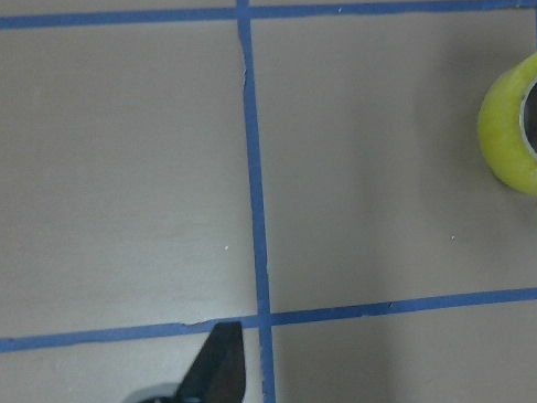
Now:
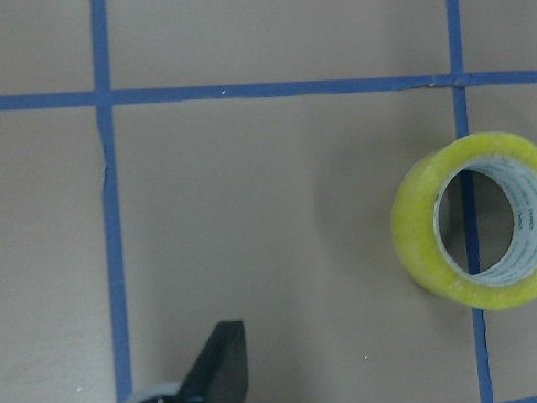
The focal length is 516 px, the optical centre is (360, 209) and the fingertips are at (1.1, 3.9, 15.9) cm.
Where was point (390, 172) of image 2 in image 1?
[479, 82]
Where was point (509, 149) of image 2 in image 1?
out of view
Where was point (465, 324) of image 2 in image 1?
out of view
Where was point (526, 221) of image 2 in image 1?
out of view
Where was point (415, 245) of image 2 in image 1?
[501, 138]
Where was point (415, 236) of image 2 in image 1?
[502, 129]
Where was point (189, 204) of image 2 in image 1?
[312, 105]
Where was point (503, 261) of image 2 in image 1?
out of view
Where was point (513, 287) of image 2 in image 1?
out of view
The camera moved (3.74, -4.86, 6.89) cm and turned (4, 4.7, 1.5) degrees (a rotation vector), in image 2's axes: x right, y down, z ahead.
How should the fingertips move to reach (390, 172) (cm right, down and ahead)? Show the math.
Match in image 1: (479, 82)
Lens distortion: small
With the camera's turn undone = (479, 82) rotated by (-4, -4.7, -1.5) degrees = (431, 119)
Parallax in y = 119 - 172 = -53 px
Pixels from centre = 119 - 209 = -90 px
Depth = (focal length * move down - pixels from centre * move ahead) / parallax = (516 * (-4.86) - (-90) * 6.89) / (-53) = (-2507.76 - (-620.1)) / (-53) = -1887.66 / (-53) = 35.6 cm
Right of the camera = (x - centre x) * depth / focal length = (390 - 360) * 35.6 / 516 = 2.1 cm
Down from the camera = (y - centre y) * depth / focal length = (172 - 209) * 35.6 / 516 = -2.6 cm
From the fingertips = (right, down, depth) - fingertips = (2.1, -2.6, 35.6) - (1.1, 3.9, 15.9) = (1.0, -6.5, 19.7) cm
Between the fingers? no
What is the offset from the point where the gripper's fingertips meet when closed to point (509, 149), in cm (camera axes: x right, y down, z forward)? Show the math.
Match in image 1: out of view, so can't triangulate
Depth ≈ 32.1 cm
Right of the camera = (x - centre x) * depth / focal length = (509 - 360) * 32.1 / 516 = 9.3 cm
Down from the camera = (y - centre y) * depth / focal length = (149 - 209) * 32.1 / 516 = -3.7 cm
From the fingertips = (right, down, depth) - fingertips = (9.3, -3.7, 32.1) - (1.1, 3.9, 15.9) = (8.2, -7.6, 16.2) cm
Between the fingers? no
